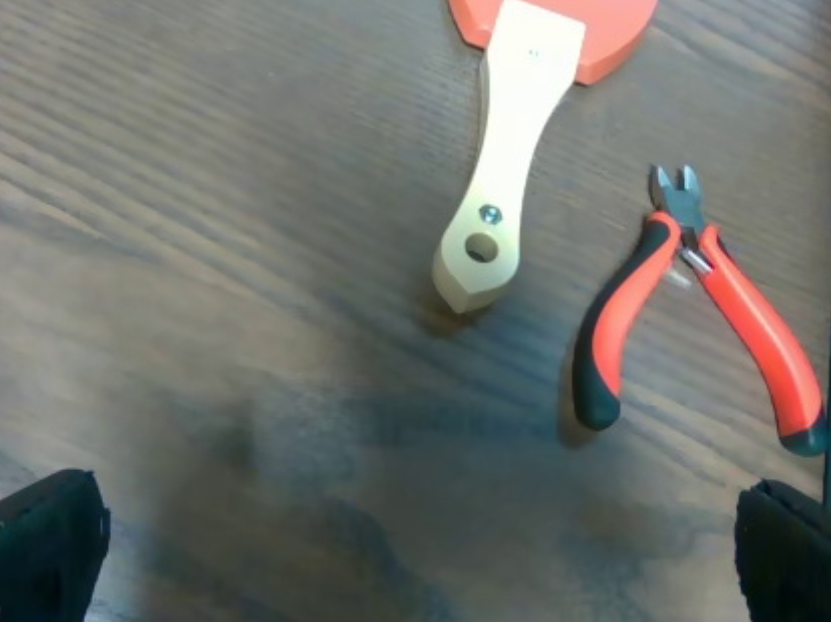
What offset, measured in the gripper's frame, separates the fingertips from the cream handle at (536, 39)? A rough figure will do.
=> 2 inches to the right, 2 inches up, 7 inches forward
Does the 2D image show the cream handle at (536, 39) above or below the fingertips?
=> above
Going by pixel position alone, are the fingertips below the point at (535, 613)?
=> no
